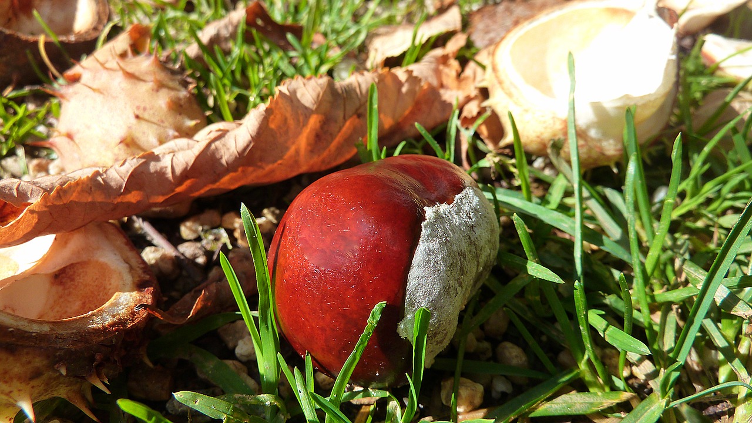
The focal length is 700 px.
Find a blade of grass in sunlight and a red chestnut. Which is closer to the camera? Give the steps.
Blade of grass in sunlight: pixel (578, 230), depth ~ 11.7 cm
Red chestnut: pixel (380, 261), depth ~ 9.2 cm
Depths: 9.2 < 11.7
Answer: red chestnut
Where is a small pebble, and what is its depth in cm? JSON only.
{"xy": [463, 393], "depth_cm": 10.7}
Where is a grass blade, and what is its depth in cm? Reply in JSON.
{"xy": [636, 248], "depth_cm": 11.3}
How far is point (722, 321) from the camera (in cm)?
11.1
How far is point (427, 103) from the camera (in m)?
0.145
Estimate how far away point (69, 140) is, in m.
0.128
